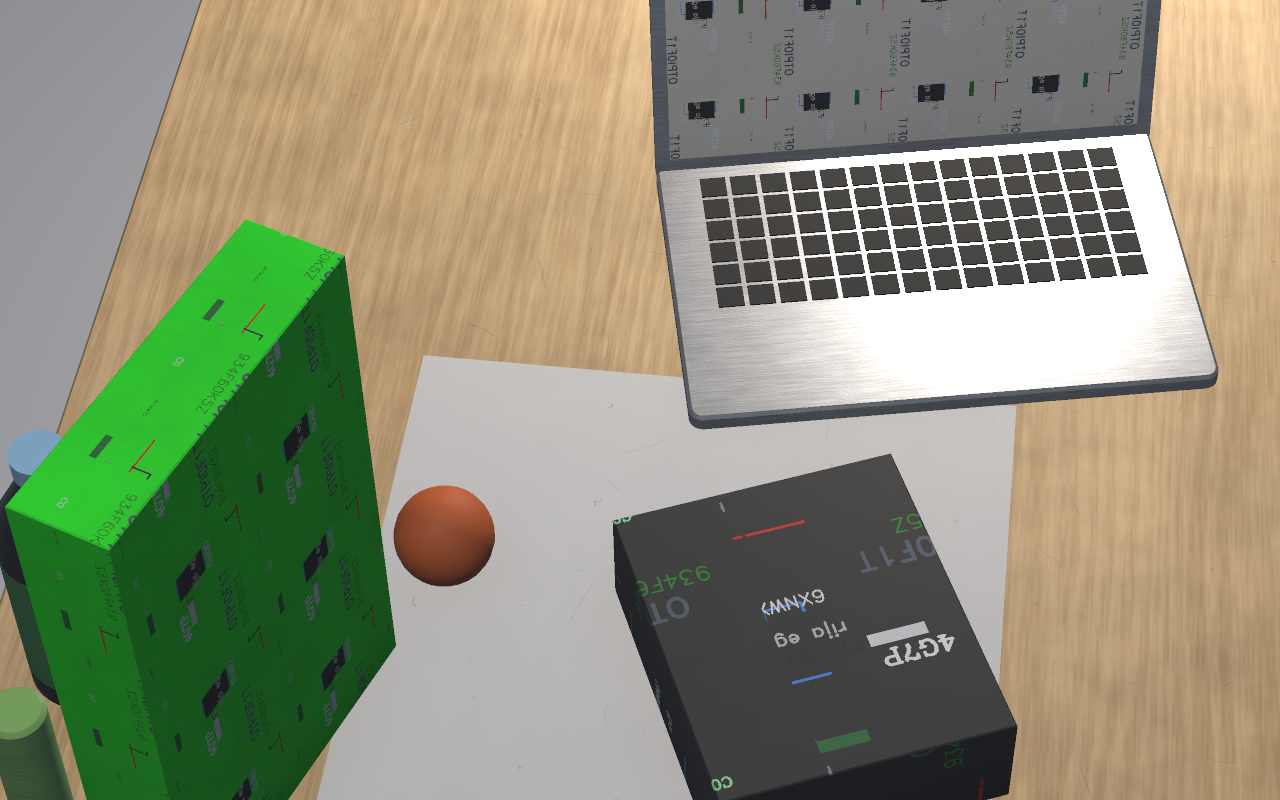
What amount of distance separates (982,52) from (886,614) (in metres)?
0.430

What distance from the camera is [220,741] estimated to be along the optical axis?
1480 mm

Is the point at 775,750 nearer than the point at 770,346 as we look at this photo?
Yes

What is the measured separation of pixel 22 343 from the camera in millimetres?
2903

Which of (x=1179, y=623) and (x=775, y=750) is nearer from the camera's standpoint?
(x=775, y=750)

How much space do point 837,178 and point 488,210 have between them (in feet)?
0.724

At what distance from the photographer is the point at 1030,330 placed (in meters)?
1.786

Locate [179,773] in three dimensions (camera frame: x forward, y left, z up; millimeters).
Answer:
(1449, 224, -182)

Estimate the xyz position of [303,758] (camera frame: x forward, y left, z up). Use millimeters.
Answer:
(1586, 179, -191)

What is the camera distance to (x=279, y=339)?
1386mm

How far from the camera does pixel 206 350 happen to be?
4.525ft

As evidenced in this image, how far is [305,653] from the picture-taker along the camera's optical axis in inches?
60.63

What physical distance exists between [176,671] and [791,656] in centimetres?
33.8

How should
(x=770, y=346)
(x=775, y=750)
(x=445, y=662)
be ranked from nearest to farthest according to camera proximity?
(x=775, y=750) → (x=445, y=662) → (x=770, y=346)

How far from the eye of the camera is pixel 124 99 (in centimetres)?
313.1

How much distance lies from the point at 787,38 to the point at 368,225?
0.288 metres

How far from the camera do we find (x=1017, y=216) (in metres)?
1.849

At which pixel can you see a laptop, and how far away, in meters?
(916, 207), 1.856 meters
